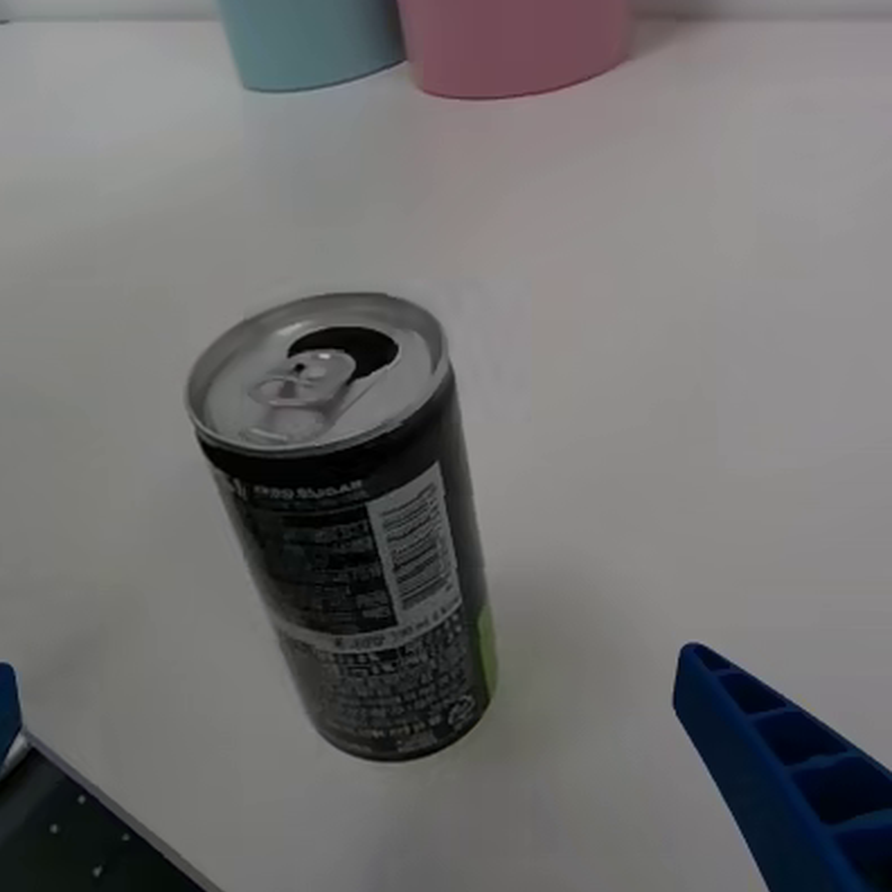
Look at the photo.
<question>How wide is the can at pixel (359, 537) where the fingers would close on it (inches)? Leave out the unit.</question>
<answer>1.9</answer>
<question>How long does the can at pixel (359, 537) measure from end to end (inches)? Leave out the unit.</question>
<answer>4.4</answer>
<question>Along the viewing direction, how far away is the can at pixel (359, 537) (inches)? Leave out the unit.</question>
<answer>6.5</answer>
